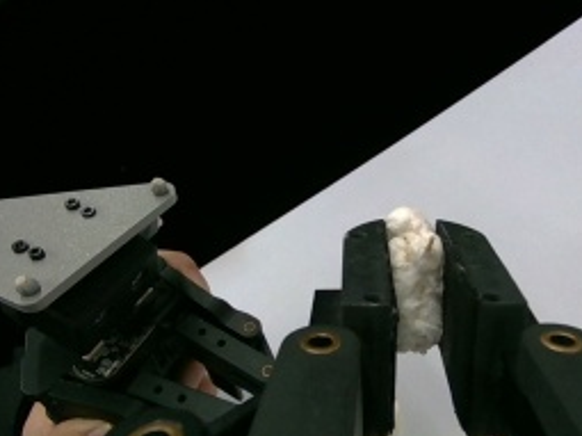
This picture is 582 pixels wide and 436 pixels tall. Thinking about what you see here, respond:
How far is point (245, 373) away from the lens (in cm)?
19.9

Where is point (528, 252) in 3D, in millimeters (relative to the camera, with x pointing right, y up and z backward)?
(142, -20, -279)

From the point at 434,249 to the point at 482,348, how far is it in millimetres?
25

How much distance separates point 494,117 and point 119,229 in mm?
371

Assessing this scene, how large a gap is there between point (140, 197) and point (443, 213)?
0.248 m

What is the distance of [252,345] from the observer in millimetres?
206

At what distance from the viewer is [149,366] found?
20.4cm

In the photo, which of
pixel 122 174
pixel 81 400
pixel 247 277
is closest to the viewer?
pixel 81 400

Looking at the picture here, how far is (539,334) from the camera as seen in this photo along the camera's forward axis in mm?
67

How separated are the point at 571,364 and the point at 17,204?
0.172m

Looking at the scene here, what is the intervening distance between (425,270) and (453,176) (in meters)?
0.322

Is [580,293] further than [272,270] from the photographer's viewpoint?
No

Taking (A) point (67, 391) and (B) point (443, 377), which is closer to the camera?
(A) point (67, 391)

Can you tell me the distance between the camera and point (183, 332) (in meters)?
0.208

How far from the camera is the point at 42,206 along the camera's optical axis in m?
0.175

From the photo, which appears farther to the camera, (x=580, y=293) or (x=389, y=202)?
(x=389, y=202)

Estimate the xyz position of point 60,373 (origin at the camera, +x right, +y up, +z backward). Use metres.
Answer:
(-0.083, -0.057, -0.195)

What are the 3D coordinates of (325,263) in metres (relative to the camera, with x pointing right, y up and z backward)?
(0.029, -0.037, -0.398)

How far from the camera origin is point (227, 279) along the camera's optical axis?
1.548 ft

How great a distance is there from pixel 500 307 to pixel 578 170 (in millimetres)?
291

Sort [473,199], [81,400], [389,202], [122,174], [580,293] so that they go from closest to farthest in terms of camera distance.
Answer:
[81,400]
[580,293]
[473,199]
[389,202]
[122,174]

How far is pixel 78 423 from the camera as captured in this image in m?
0.201

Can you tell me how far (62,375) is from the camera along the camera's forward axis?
194 mm
